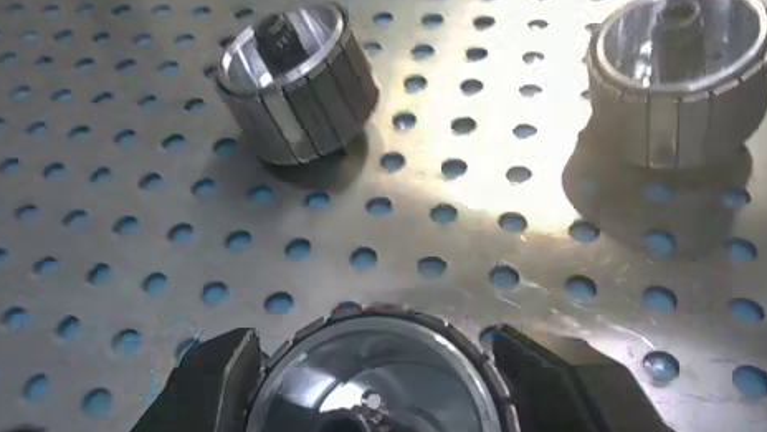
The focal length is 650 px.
The metal roller at 296,85: how wide?

3.3 centimeters.

